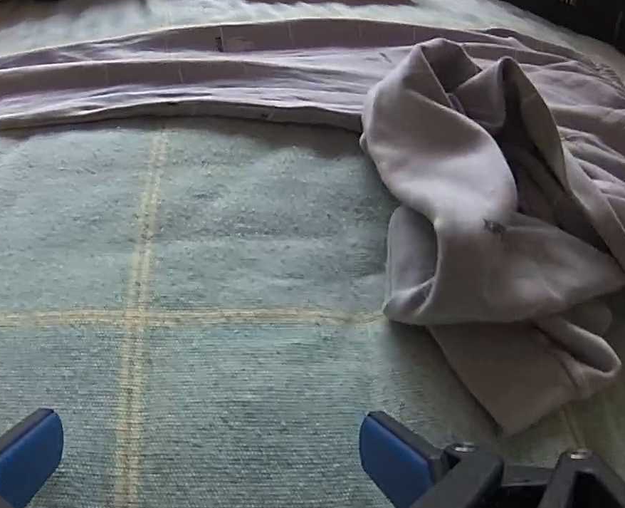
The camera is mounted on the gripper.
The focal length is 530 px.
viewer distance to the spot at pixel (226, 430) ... 16.0 centimetres
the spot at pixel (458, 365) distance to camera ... 18.6 centimetres
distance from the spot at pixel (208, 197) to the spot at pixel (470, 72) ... 14.9 centimetres
